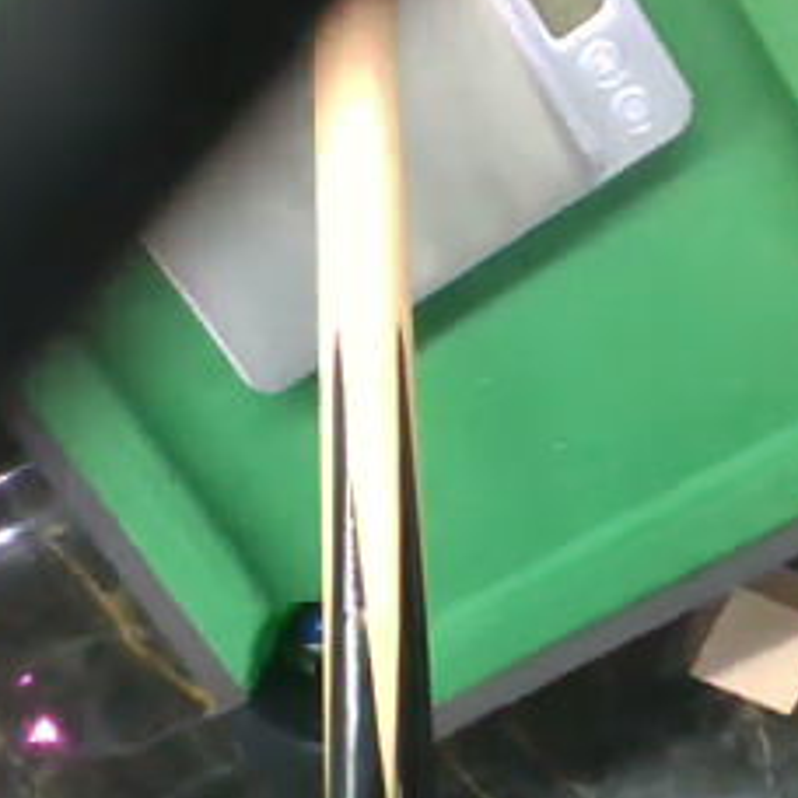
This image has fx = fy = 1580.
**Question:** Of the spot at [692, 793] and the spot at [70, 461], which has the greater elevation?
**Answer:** the spot at [70, 461]

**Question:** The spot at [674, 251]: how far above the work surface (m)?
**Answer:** 0.055 meters

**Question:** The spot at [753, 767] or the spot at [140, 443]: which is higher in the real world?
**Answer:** the spot at [140, 443]

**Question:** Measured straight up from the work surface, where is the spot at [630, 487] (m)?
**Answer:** 0.056 meters

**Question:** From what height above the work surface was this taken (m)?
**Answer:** 0.431 meters

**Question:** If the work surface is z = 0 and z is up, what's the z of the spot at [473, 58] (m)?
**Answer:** 0.067 meters

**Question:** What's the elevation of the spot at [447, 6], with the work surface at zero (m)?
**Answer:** 0.067 meters

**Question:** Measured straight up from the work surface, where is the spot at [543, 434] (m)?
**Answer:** 0.055 meters

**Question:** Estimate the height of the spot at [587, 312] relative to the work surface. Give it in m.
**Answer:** 0.055 meters

